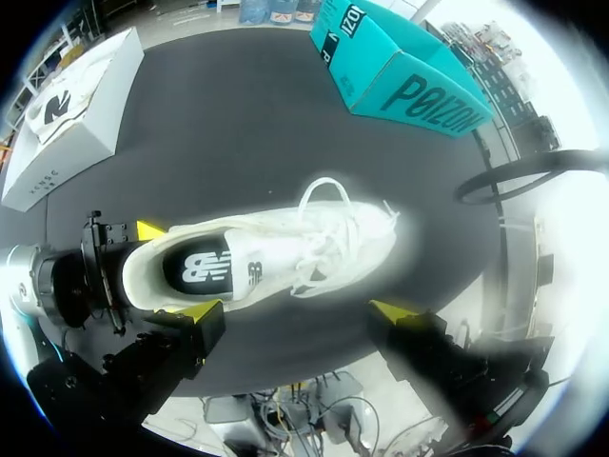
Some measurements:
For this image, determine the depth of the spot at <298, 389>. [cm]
79.5 cm.
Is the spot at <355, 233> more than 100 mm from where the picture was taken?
Yep.
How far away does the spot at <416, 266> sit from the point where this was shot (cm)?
29.6 cm.
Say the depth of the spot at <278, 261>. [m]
0.142 m.
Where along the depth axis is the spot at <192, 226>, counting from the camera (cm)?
14.1 cm.
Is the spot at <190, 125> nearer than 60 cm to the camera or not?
Yep.
